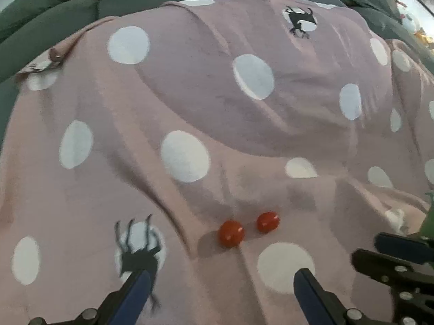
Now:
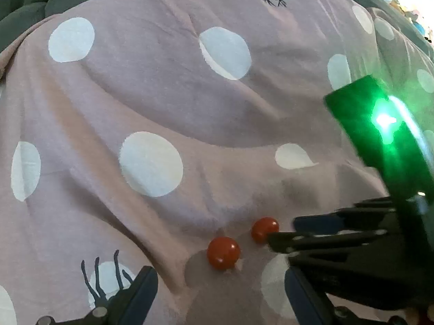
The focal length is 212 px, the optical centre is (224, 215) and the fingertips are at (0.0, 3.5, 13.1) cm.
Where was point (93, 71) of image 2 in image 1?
[144, 75]
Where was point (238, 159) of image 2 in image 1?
[253, 164]
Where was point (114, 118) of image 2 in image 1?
[159, 116]
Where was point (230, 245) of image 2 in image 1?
[238, 228]
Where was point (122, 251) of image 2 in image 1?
[153, 216]
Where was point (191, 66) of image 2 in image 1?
[224, 83]
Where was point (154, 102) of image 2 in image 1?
[191, 108]
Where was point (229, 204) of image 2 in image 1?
[241, 197]
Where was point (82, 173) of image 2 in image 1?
[128, 154]
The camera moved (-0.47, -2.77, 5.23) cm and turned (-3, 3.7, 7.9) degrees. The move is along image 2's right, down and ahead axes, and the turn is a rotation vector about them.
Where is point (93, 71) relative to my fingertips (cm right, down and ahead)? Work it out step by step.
Match in image 1: (144, 75)
Lens distortion: too large to triangulate
Estimated depth: about 15.7 cm
Right of the camera: about -14.3 cm
Down from the camera: about -15.7 cm
From the fingertips = (right, down, depth) - fingertips = (-14.3, -15.7, 15.7) - (0.0, 3.5, 13.1) = (-14.3, -19.2, 2.6) cm
Would the fingertips close on that exact spot? no
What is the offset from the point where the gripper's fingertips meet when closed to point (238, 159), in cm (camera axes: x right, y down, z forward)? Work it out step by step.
Match in image 1: (253, 164)
Lens distortion: small
Corrected for the turn = (253, 164) rotated by (3, -3.7, -7.9) degrees = (231, 150)
Parallax in y = 150 - 159 = -9 px, too small to triangulate
Estimated depth: about 25.0 cm
Right of the camera = (x - centre x) * depth / focal length = (238 - 224) * 25.0 / 212 = 1.7 cm
Down from the camera = (y - centre y) * depth / focal length = (159 - 215) * 25.0 / 212 = -6.6 cm
From the fingertips = (right, down, depth) - fingertips = (1.7, -6.6, 25.0) - (0.0, 3.5, 13.1) = (1.7, -10.1, 11.9) cm
Would the fingertips close on that exact spot? no
